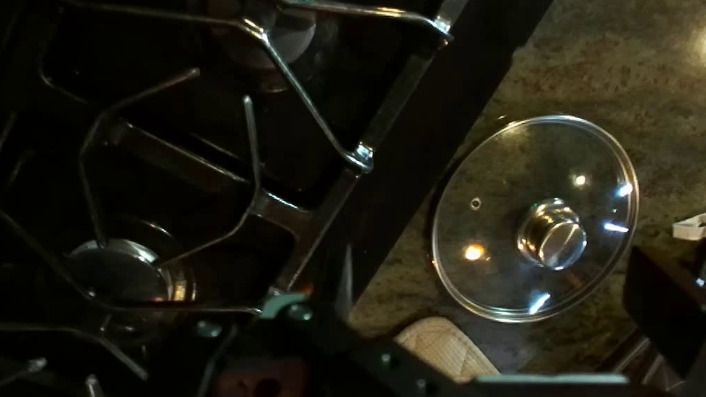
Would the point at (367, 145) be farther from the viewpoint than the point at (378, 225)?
nope

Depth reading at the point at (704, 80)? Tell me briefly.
The z-distance from the camera to the point at (704, 80) is 0.426 m.

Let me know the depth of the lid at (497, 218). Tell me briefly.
The lid at (497, 218) appears at a camera distance of 0.443 m.

